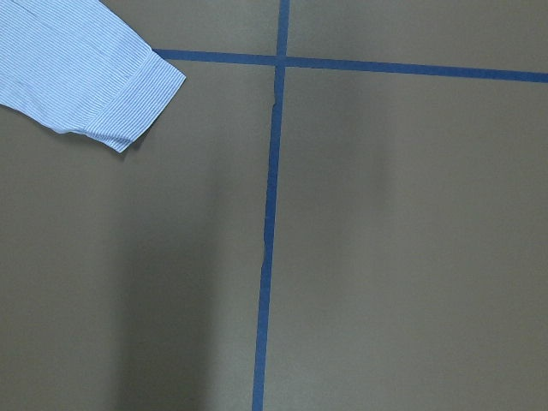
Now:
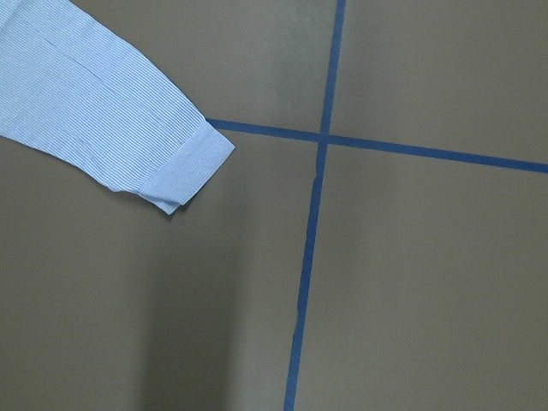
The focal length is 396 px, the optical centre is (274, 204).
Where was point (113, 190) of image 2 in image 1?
[58, 132]
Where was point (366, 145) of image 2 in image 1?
[326, 66]
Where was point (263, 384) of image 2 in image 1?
[233, 321]
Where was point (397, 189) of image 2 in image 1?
[362, 109]
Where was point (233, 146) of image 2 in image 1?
[184, 76]
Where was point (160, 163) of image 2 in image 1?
[106, 100]
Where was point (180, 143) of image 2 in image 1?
[126, 77]
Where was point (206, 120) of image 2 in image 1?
[153, 50]
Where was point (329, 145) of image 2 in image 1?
[287, 68]
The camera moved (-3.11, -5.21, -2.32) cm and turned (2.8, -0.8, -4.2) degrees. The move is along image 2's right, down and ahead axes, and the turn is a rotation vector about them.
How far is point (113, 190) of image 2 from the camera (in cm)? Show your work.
Match in image 1: (58, 132)
Lens distortion: small
Corrected for the turn = (58, 132) rotated by (-2.8, 0.8, 4.2) degrees = (72, 137)
Parallax in y = 137 − 190 = -53 px
Pixels from centre = 137 − 204 = -67 px
Depth = (focal length × move down − pixels from centre × move ahead) ÷ parallax = (396 × (-5.21) − (-67) × (-2.32)) ÷ (-53) = (-2063.16 − 155.44) ÷ (-53) = -2218.6 ÷ (-53) = 41.9 cm
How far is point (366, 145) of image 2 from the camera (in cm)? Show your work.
Match in image 1: (326, 66)
Lens distortion: small
Corrected for the turn = (326, 66) rotated by (-2.8, 0.8, 4.2) degrees = (340, 91)
Parallax in y = 91 − 145 = -54 px
Pixels from centre = 91 − 204 = -113 px
Depth = (focal length × move down − pixels from centre × move ahead) ÷ parallax = (396 × (-5.21) − (-113) × (-2.32)) ÷ (-54) = (-2063.16 − 262.16) ÷ (-54) = -2325.32 ÷ (-54) = 43.1 cm
